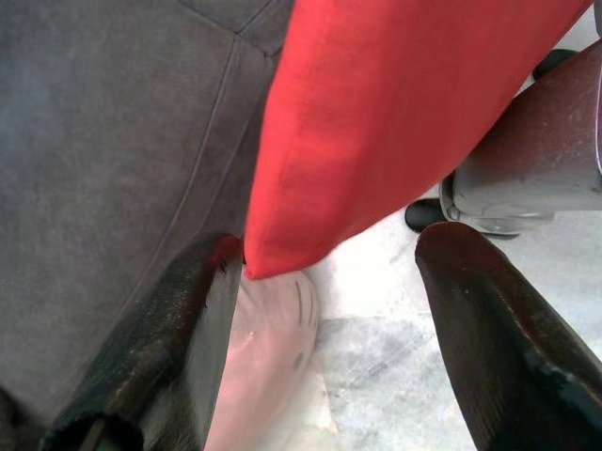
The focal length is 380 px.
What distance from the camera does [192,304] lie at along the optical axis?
66 millimetres

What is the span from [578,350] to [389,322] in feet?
2.152

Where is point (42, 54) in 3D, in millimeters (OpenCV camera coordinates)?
(-281, -183, 407)

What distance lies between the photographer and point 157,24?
38.3cm

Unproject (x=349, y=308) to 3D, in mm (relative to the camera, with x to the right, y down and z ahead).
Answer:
(81, 154, 709)

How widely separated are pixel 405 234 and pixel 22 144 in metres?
0.565

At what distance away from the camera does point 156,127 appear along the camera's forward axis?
38.6 centimetres

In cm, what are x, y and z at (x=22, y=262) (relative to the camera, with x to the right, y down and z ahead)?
(-30.8, 4.0, 41.3)

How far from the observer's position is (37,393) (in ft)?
1.431

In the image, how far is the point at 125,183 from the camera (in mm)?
392

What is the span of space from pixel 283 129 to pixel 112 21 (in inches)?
15.44

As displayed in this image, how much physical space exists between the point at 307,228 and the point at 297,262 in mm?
13

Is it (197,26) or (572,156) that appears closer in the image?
(572,156)

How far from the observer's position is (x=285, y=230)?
4.32 inches

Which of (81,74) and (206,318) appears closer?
(206,318)

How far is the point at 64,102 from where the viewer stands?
1.293 feet

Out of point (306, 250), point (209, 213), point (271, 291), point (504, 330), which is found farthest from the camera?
point (271, 291)

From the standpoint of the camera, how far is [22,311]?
0.420 metres

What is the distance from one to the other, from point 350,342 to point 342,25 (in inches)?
26.57

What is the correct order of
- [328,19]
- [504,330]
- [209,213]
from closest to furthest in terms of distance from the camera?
[504,330] → [328,19] → [209,213]

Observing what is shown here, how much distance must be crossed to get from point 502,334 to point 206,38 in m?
0.405

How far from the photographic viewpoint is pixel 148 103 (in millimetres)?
383
